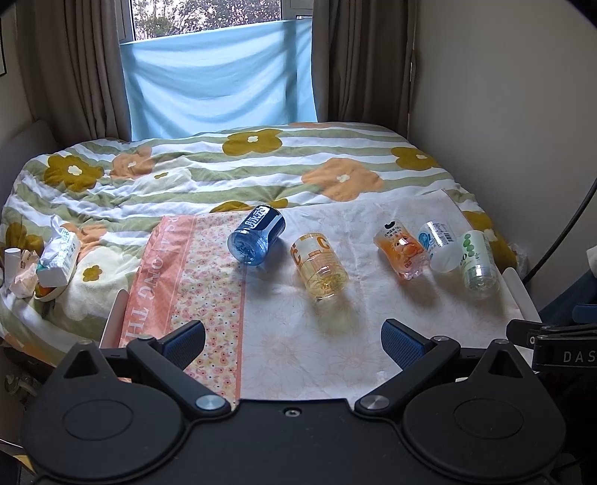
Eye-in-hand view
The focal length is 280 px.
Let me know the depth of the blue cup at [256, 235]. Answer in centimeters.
The z-distance from the camera to the blue cup at [256, 235] is 40.6 centimeters.
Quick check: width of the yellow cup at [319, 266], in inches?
Side to side, the width of the yellow cup at [319, 266] is about 2.2 inches.
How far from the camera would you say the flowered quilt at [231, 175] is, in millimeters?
The depth of the flowered quilt at [231, 175] is 982 millimeters.
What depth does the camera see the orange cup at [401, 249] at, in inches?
Measured from the camera, the orange cup at [401, 249] is 15.3 inches away.
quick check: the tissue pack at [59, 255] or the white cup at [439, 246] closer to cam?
Between the white cup at [439, 246] and the tissue pack at [59, 255], the nearer to the camera turns out to be the white cup.
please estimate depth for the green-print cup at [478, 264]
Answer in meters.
The green-print cup at [478, 264] appears at a camera distance of 0.356 meters.
